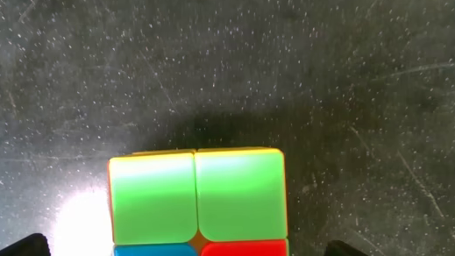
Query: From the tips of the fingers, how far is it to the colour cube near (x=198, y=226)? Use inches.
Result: 0.8 in
